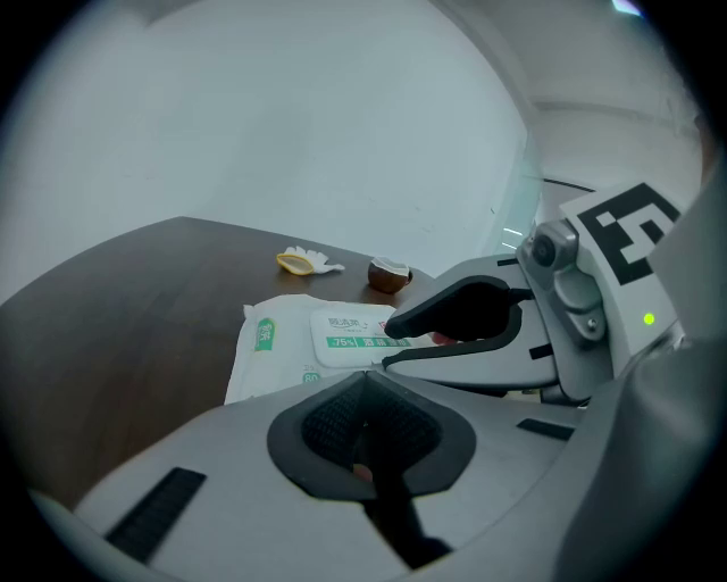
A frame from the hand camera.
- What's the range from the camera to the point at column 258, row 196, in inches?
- 21.7 in
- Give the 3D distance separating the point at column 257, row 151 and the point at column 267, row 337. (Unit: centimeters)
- 73.7 cm
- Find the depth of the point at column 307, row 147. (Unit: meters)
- 0.544 m
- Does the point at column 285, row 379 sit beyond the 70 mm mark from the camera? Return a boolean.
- true
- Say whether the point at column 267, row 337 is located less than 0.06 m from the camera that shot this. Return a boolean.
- false
